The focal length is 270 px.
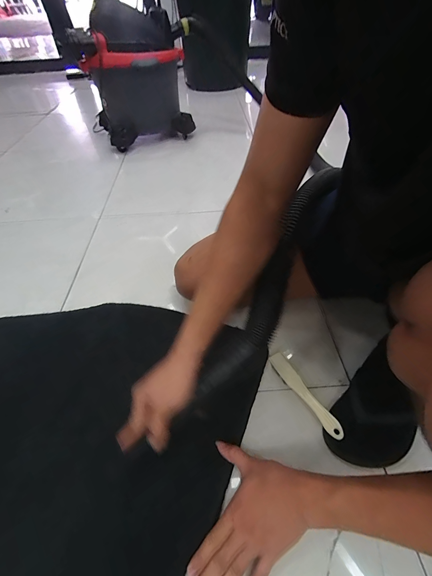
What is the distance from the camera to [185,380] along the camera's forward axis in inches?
14.51

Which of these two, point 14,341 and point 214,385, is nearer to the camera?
point 214,385

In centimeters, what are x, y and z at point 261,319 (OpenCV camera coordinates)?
(6.6, 4.5, 39.3)

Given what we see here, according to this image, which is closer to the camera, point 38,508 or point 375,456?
point 38,508

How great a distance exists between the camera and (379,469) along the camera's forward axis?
399mm

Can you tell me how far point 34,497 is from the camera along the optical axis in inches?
14.75

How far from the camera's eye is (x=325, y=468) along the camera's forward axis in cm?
41.3

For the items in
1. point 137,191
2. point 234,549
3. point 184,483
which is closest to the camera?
point 234,549

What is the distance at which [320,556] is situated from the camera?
0.341 m

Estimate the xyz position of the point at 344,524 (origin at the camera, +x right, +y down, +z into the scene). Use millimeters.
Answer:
(141, 258, 294)

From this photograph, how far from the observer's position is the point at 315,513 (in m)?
0.309

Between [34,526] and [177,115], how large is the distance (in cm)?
146.4

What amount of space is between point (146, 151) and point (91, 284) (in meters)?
0.857

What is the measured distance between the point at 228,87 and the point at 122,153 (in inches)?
45.59

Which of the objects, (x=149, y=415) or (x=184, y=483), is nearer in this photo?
(x=149, y=415)

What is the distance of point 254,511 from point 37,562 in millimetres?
276

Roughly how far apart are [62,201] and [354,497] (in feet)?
3.559

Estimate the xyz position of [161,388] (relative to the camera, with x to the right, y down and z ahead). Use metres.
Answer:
(-0.074, 0.137, 0.367)

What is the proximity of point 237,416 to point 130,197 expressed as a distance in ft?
2.780

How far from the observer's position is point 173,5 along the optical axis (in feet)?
5.466

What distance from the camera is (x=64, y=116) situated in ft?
5.758

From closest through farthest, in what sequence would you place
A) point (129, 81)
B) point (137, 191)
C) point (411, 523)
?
1. point (411, 523)
2. point (137, 191)
3. point (129, 81)

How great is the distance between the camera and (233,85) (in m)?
1.914
